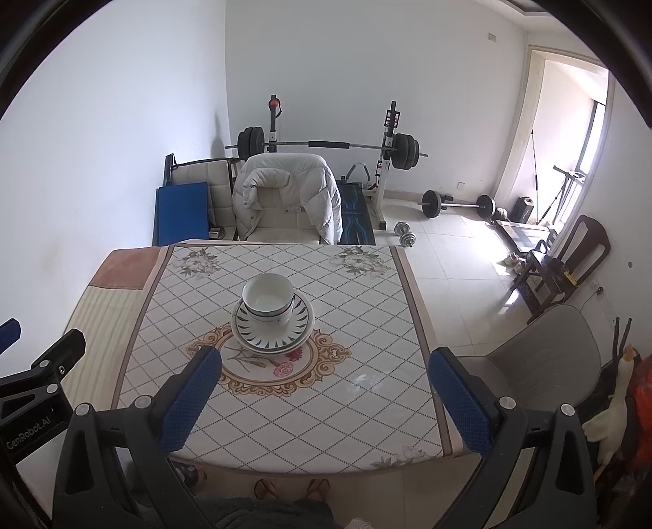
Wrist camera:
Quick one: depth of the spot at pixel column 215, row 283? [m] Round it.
Close to 0.72 m.
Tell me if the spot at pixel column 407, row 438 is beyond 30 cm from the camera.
Yep.
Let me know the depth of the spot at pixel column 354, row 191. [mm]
The camera is 2216 mm from the spot at pixel column 354, row 191.
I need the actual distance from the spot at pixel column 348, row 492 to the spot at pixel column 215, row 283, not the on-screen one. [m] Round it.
roughly 1.05 m
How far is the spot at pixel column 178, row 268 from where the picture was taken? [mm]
755 mm, roughly.
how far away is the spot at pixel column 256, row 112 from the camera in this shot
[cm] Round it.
Roughly 193 cm.
